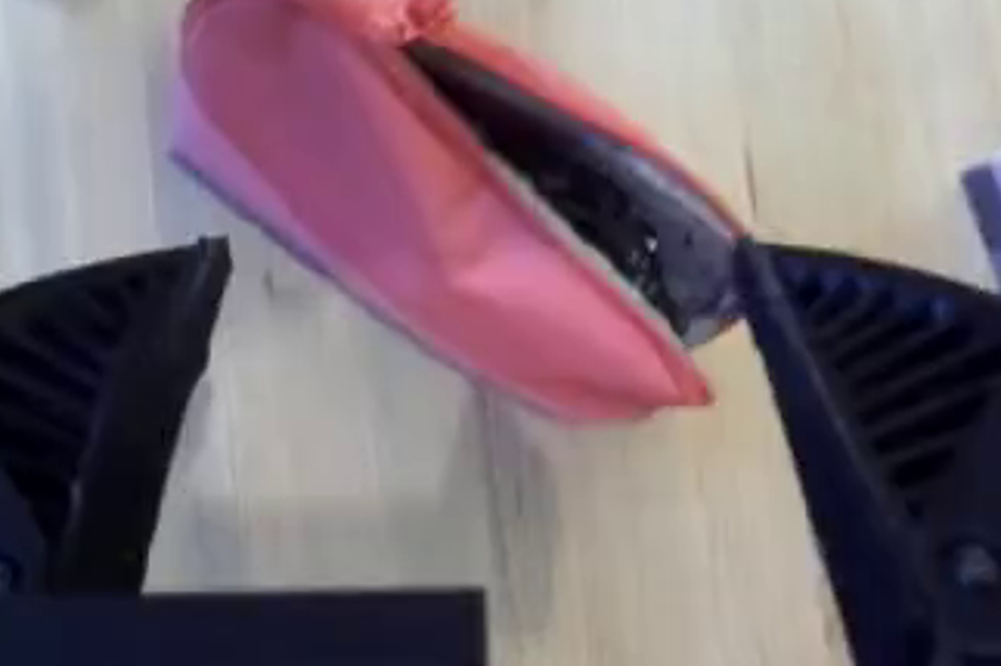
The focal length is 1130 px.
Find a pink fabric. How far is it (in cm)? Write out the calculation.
Location: (323, 134)
Edge pixels: (196, 1), (675, 338)
Size in pixels = sqrt((675 - 196)**2 + (338 - 1)**2) = 586 px
True size ~ 20.3 cm
Distance from the camera = focal length * true size / size in pixels = 1130 * 20.3 / 586 = 39.1 cm
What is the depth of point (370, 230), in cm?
39.7
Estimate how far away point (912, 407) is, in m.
0.135
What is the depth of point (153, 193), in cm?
43.1
